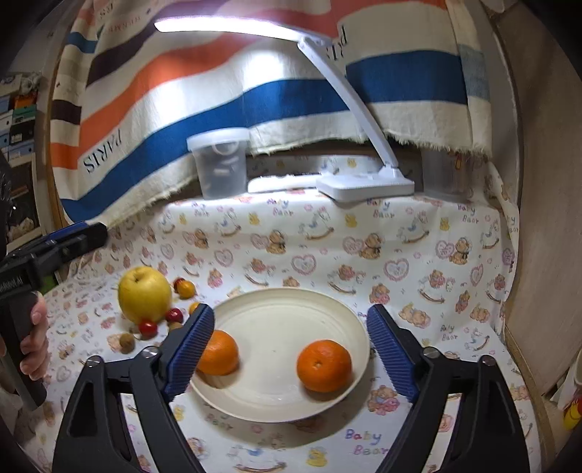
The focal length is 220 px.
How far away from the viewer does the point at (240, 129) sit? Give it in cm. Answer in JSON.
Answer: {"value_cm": 29.9}
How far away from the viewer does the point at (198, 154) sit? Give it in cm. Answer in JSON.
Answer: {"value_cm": 30.5}
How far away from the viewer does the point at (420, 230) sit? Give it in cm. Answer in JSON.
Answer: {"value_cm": 25.9}
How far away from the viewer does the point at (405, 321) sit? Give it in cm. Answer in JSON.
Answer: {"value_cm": 27.1}
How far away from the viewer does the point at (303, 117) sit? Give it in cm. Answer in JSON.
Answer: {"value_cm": 30.7}
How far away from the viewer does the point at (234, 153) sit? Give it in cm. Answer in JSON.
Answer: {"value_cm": 31.3}
